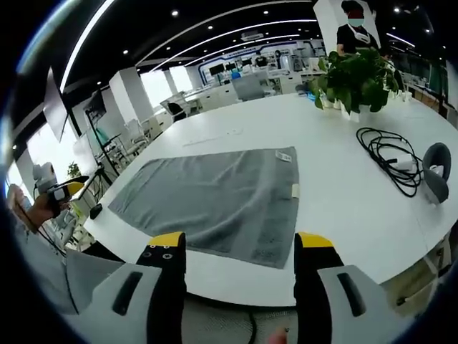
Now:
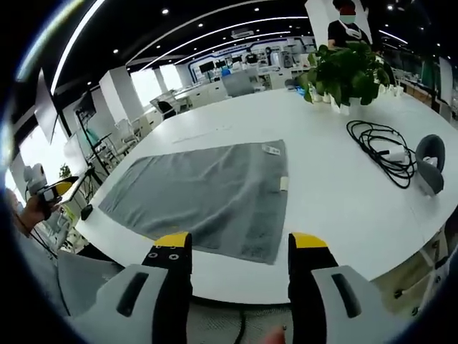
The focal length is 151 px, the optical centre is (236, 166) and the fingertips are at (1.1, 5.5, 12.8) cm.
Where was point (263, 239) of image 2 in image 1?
[273, 244]
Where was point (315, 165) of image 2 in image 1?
[325, 173]
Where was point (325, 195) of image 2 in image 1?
[334, 202]
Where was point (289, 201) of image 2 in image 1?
[300, 207]
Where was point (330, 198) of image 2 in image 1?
[339, 205]
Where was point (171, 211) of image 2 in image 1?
[182, 214]
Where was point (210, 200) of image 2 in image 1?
[221, 205]
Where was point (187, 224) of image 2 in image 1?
[198, 228]
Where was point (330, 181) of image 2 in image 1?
[340, 189]
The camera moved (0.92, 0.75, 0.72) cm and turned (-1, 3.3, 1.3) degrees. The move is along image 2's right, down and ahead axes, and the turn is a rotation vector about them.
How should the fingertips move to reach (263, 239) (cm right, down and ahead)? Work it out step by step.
In image 1: (273, 244)
Lens distortion: too large to triangulate
Estimated depth ≈ 22.3 cm
Right of the camera ≈ 4.4 cm
Down from the camera ≈ 11.9 cm
Offset = (right, down, depth) - fingertips = (4.4, 11.9, 22.3) - (1.1, 5.5, 12.8) = (3.3, 6.4, 9.5) cm
If I closed now, would that point be between the fingertips? no
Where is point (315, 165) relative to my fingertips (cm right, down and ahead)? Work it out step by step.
In image 1: (325, 173)
Lens distortion: too large to triangulate
Estimated depth ≈ 31.4 cm
Right of the camera ≈ 18.2 cm
Down from the camera ≈ -0.2 cm
Offset = (right, down, depth) - fingertips = (18.2, -0.2, 31.4) - (1.1, 5.5, 12.8) = (17.1, -5.7, 18.6) cm
If I closed now, would that point be between the fingertips? no
